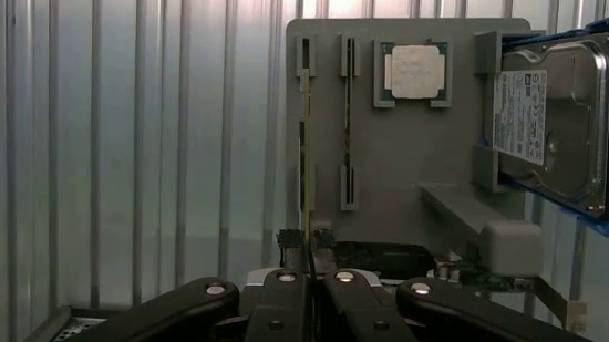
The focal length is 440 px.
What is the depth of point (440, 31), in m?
0.363
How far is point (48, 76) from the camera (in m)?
0.386
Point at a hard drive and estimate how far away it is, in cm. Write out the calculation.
Location: (564, 106)
Opposite edges: (564, 206), (566, 33)
Span in the image = sqrt((566 - 564)**2 + (206 - 33)**2) = 173 px
Physical span ~ 10.3 cm
Depth = focal length * physical span / span in the image = 440 * 10.3 / 173 = 26.2 cm
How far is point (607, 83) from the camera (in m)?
0.223
